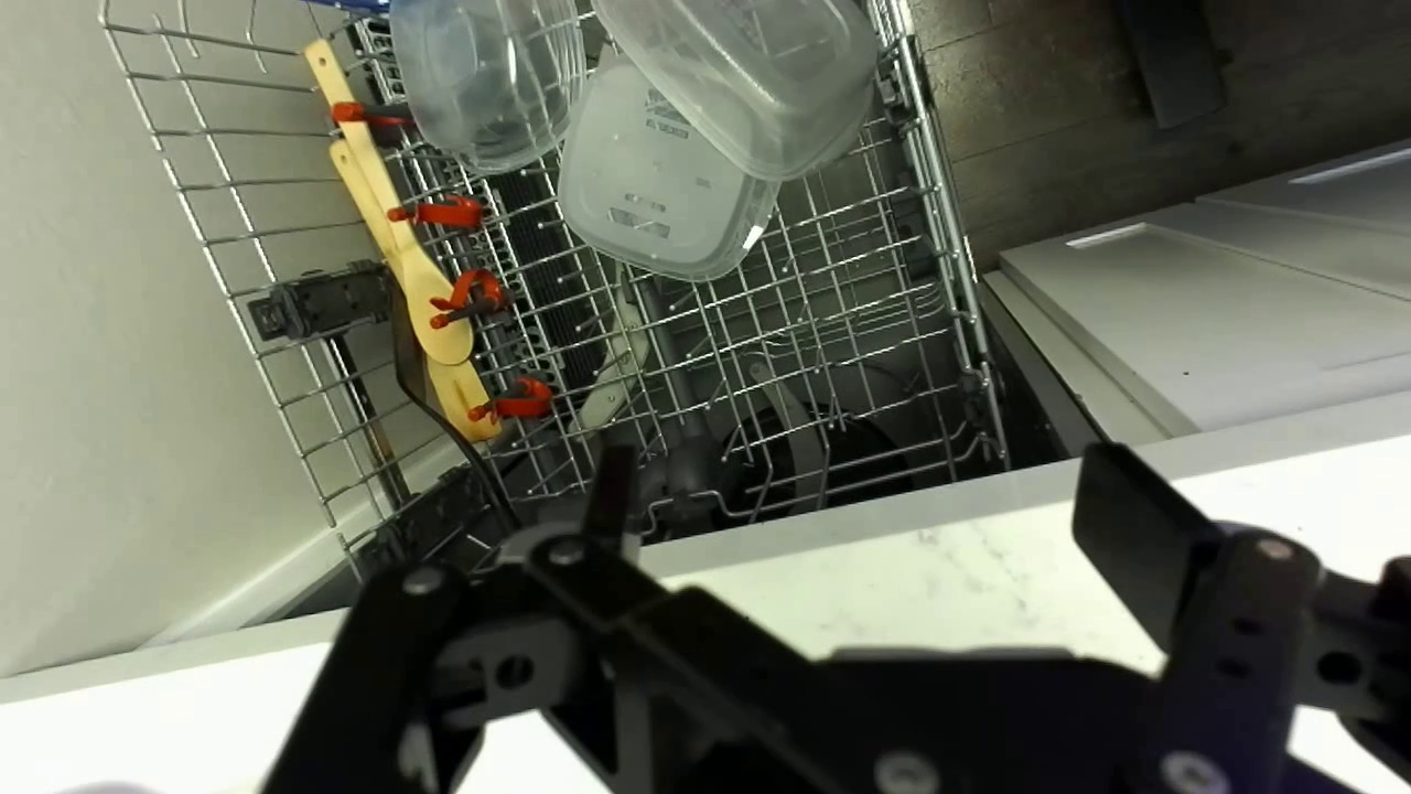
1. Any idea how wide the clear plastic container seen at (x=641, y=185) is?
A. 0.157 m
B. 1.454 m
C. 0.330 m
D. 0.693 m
A. 0.157 m
